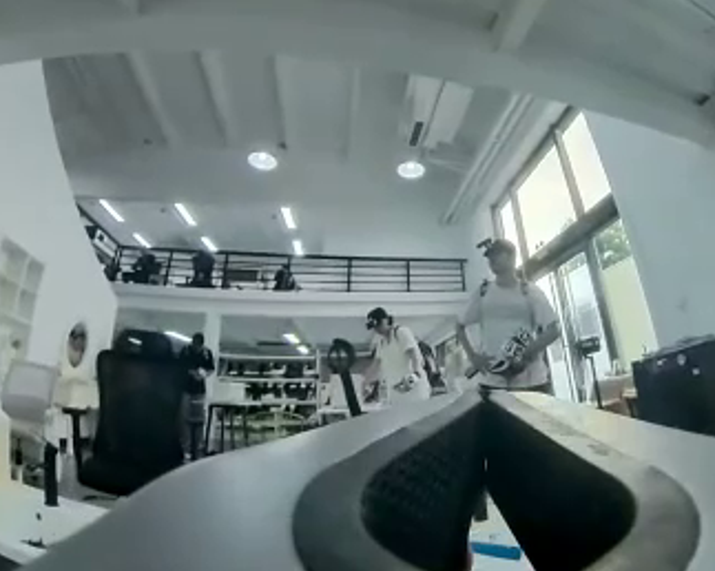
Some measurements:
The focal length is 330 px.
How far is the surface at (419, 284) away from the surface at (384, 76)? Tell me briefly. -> Roughly 4.85 m in a straight line.
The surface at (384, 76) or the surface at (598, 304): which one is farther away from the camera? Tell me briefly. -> I'd go with the surface at (384, 76).
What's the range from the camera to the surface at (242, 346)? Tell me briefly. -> Roughly 8.62 m.
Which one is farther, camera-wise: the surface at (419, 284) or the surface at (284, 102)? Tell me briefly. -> That's the surface at (419, 284).
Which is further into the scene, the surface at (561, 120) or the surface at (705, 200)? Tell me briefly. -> My answer is the surface at (561, 120).
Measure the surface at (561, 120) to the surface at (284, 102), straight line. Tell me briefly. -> About 5.61 m.
